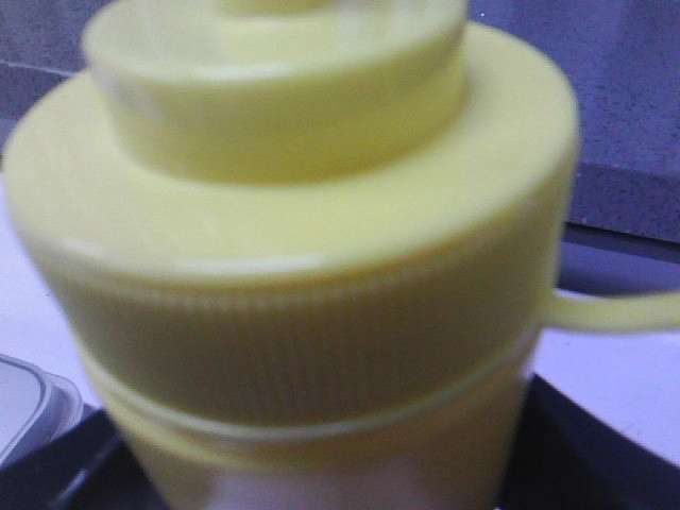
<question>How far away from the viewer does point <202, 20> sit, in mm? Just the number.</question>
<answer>62</answer>
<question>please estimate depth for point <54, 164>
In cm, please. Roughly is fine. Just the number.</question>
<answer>6</answer>
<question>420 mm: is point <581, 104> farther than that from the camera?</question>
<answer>No.</answer>
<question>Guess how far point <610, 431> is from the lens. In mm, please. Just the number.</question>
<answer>63</answer>
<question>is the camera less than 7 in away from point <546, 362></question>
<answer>No.</answer>
